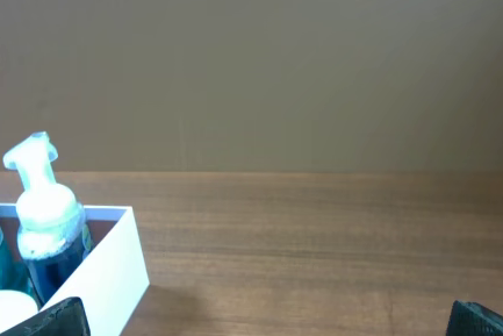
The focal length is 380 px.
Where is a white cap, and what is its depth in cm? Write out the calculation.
Location: (47, 201)
Edge pixels: (20, 142), (54, 224)
Apparent size = √((54 - 20)² + (224 - 142)²) = 89 px
True size ≈ 6.8 cm
Depth = focal length × true size / apparent size = 380 × 6.8 / 89 = 29.0 cm
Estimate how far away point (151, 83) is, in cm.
59.0
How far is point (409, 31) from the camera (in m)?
0.53
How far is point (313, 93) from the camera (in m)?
0.58
